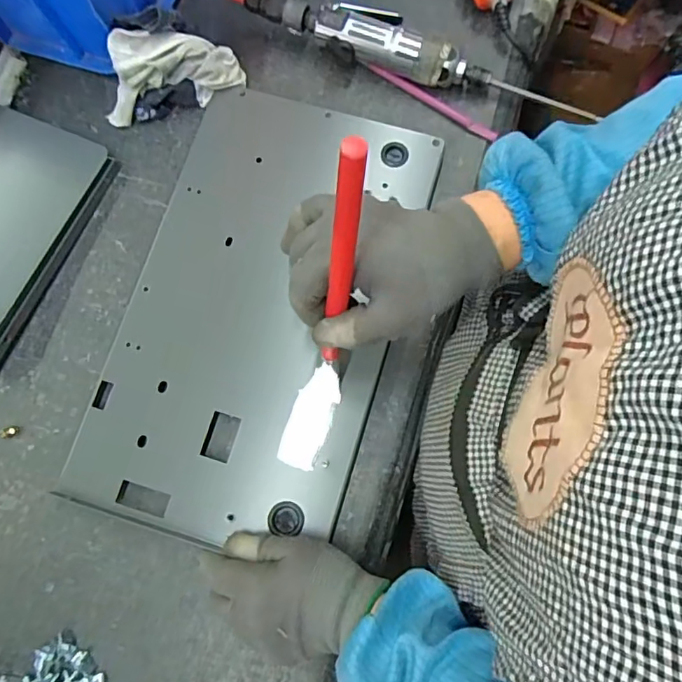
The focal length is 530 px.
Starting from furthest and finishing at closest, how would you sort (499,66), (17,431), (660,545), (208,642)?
(499,66), (17,431), (208,642), (660,545)

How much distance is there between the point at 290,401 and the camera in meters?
0.47

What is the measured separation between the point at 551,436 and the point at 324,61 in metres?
0.49

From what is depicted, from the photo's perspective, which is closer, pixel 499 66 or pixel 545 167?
pixel 545 167

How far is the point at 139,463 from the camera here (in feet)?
1.52

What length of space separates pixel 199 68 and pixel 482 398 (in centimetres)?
41.8

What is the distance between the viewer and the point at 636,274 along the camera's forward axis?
0.20 m

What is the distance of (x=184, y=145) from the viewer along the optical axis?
0.55m

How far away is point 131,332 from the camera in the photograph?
48.9cm

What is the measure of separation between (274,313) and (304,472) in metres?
0.15

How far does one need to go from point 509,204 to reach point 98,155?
0.42m

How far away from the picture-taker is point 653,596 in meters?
0.16

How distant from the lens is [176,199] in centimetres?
51.5

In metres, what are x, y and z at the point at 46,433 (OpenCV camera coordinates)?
(-0.271, 0.085, 0.487)

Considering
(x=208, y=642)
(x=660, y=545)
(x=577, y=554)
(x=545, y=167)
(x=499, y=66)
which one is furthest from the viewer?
(x=499, y=66)

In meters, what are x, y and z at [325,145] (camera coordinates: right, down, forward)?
(-0.015, -0.192, 0.519)

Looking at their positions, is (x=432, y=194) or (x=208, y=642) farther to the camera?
(x=432, y=194)

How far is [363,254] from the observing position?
0.31 metres

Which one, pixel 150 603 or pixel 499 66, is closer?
pixel 150 603

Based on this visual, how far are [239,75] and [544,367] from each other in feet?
1.48

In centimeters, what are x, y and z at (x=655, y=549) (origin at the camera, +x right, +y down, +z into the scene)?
(9.4, 6.3, 15.9)

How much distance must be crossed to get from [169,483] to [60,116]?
0.41m

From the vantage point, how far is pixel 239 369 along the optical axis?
479mm
